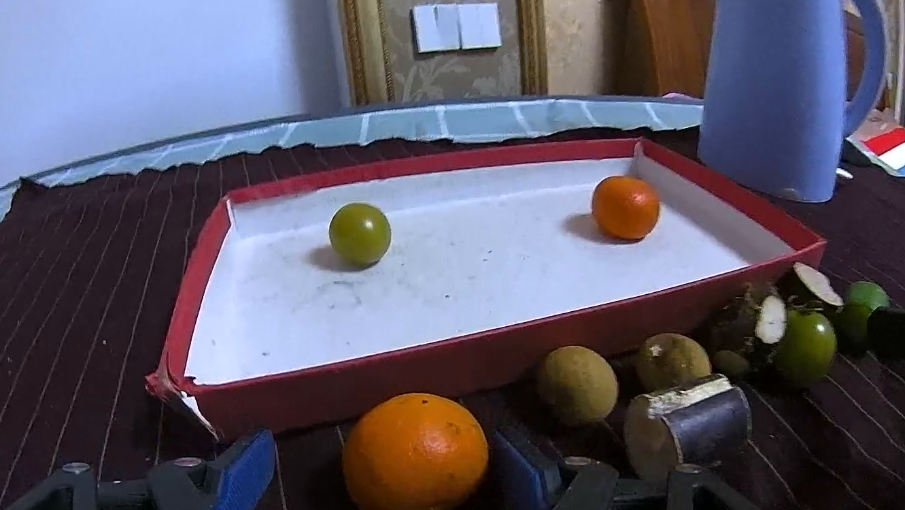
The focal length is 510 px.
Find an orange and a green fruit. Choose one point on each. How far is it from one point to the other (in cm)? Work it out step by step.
Orange: at (416, 455), depth: about 12.2 cm
Green fruit: at (360, 233), depth: about 26.6 cm
Gap across the image: about 7.9 cm
Depth gap = 26.6 - 12.2 = 14.4 cm
Straight-line distance = sqrt(gap across the image^2 + depth gap^2) = sqrt(7.9^2 + 14.4^2) = 16.4 cm
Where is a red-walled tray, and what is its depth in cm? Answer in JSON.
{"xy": [499, 270], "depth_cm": 26.0}
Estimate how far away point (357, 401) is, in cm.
17.4
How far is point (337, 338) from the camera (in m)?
0.226
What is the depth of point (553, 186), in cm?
34.5
